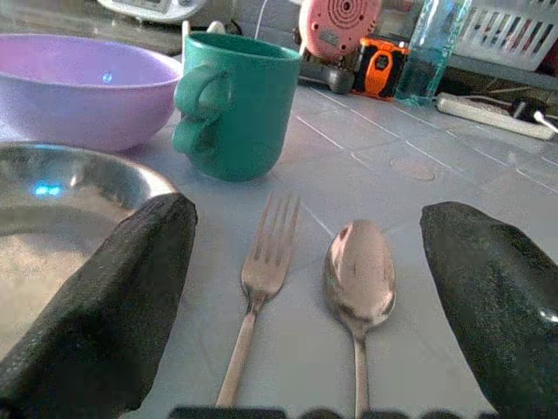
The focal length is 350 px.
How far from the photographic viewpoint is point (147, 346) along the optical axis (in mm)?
70

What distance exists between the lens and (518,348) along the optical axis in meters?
0.062

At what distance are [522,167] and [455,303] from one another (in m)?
0.426

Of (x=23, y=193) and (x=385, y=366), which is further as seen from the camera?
(x=23, y=193)

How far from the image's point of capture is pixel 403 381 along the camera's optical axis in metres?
0.142

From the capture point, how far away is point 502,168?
0.403 meters

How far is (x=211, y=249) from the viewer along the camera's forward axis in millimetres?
182

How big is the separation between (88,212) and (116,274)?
5.52 inches

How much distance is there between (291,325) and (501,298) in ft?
0.332

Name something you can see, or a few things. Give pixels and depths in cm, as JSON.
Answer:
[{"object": "fork", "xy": [262, 271], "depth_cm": 17.5}]

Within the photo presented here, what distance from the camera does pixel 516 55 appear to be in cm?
62.6

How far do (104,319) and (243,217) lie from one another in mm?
156

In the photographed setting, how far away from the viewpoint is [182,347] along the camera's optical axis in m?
0.132

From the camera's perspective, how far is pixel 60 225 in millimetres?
175

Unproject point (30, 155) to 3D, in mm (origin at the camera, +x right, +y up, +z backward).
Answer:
(-131, 25, -186)

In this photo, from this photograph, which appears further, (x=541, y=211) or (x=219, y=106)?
(x=541, y=211)

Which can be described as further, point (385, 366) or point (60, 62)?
point (60, 62)

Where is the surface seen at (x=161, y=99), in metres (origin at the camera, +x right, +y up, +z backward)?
(-0.076, 0.068, -0.232)
